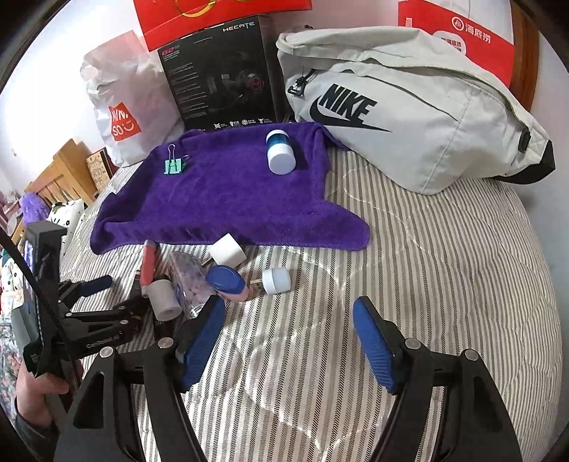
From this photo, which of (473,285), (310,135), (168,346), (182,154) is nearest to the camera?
(168,346)

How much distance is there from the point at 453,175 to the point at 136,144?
0.573 metres

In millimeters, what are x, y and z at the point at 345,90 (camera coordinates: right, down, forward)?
(80, -189, 242)

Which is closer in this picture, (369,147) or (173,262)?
(173,262)

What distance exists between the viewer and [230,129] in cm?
34.4

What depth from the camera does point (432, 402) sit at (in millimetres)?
109

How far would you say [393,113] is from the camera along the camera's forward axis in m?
0.202

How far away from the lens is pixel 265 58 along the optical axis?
11.36 inches

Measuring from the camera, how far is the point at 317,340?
0.166 m

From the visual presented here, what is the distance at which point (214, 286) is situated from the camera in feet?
0.595

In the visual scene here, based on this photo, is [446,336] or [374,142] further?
[374,142]

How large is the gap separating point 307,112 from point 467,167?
0.252 m

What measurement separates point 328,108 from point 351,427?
1.208 feet

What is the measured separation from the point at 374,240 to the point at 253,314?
14.2 cm

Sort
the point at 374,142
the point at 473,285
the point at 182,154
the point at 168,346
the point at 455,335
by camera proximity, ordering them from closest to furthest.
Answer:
1. the point at 168,346
2. the point at 455,335
3. the point at 473,285
4. the point at 374,142
5. the point at 182,154

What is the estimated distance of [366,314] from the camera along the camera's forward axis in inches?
3.68

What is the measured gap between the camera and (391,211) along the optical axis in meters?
0.239

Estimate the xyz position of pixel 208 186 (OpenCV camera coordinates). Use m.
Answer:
(-0.112, -0.067, 0.307)

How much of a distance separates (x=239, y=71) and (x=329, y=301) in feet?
1.281

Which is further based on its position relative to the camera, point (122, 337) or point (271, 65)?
point (271, 65)

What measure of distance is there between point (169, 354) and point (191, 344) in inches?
0.40

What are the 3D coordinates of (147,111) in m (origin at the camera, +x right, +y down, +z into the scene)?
(-0.277, -0.245, 0.334)

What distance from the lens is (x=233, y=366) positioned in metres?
0.159
